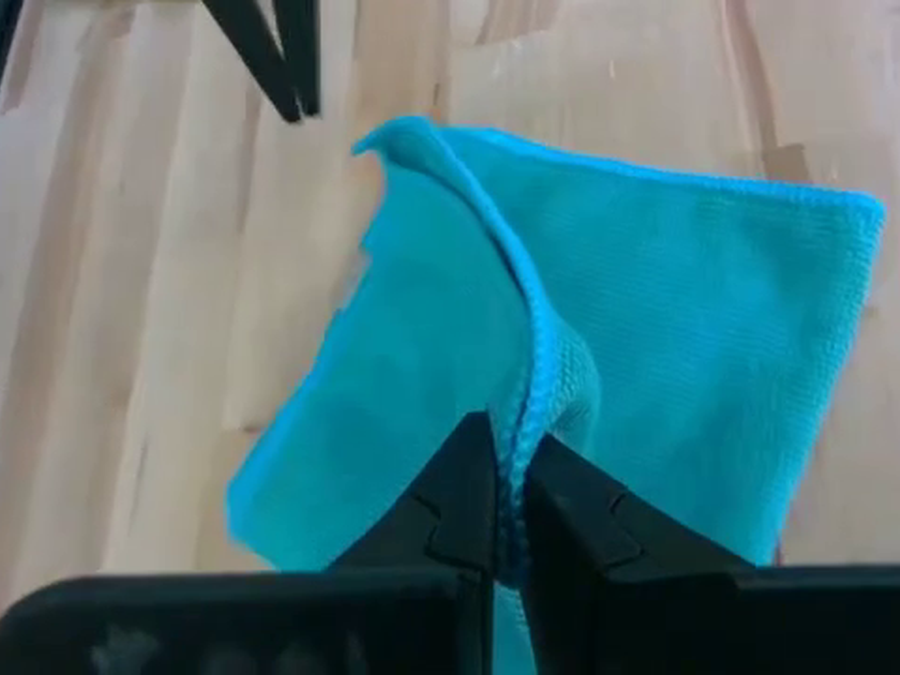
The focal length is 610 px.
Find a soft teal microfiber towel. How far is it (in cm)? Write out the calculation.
Pixel: (615, 300)
Endpoints: (325, 338), (818, 425)
Size in pixels = sqrt((818 - 325)**2 + (425 - 338)**2) = 501 px
True size ~ 14.8 cm
Distance = focal length * true size / size in pixels = 610 * 14.8 / 501 = 18.0 cm
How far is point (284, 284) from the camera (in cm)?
22.8
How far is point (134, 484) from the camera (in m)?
0.23
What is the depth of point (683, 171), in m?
0.18
